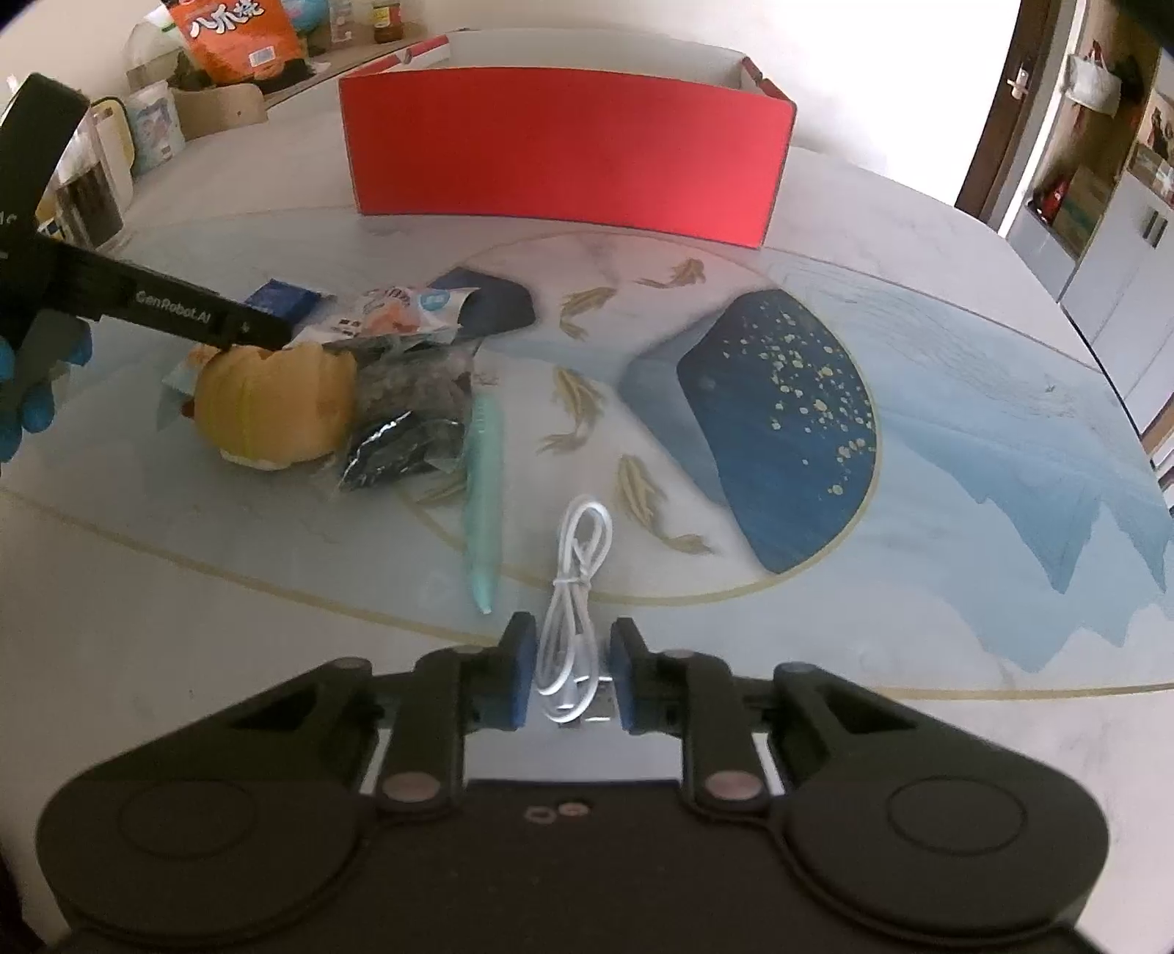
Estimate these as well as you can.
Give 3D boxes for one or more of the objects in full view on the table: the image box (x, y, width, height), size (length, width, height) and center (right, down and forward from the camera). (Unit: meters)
- black plastic packet: [338, 346, 137, 143]; [0.053, 0.042, 0.033]; [-0.069, -0.023, 0.200] m

